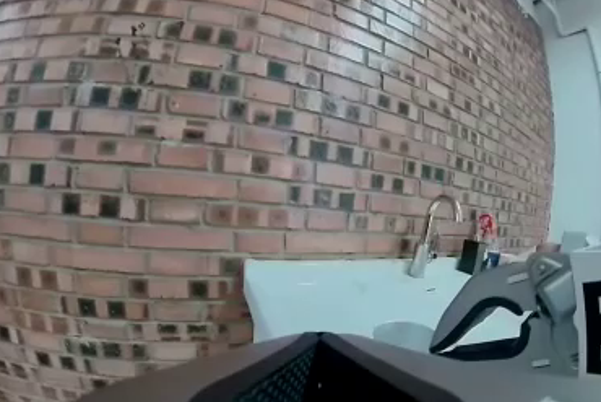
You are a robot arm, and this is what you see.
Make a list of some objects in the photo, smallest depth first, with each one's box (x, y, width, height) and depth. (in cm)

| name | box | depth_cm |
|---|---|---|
| white sink | [244, 257, 281, 86] | 54.2 |
| silver faucet | [408, 194, 55, 84] | 70.2 |

